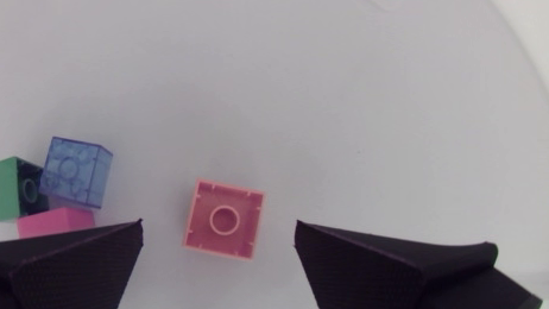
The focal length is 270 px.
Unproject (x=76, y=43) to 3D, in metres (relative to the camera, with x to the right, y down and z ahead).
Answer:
(-0.131, -0.079, 0.137)

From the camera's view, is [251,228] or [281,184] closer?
[251,228]

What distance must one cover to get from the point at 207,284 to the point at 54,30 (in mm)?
207

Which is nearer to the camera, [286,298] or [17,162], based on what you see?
[17,162]

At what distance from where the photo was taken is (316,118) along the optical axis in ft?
0.532

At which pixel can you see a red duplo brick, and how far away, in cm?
[223,220], 11.8 cm

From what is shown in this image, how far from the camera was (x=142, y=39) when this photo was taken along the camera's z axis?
0.488 feet

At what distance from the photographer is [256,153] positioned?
0.484 ft

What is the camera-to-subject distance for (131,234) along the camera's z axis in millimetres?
85

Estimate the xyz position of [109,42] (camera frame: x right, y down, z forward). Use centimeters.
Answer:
(-10.5, -7.6, 14.3)

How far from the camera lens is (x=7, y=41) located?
0.402ft

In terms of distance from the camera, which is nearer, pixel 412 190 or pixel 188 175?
pixel 188 175

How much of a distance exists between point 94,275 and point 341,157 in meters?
0.140

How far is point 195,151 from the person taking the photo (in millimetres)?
140

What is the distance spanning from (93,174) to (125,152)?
0.026 m

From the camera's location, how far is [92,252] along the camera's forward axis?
0.187 feet

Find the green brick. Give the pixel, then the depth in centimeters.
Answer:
[4, 187], 8.1 centimeters

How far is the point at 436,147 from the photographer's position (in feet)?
0.603

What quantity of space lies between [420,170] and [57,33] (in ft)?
0.920

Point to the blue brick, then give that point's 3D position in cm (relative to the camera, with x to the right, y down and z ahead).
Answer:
[75,172], at (-9.5, 0.9, 10.5)
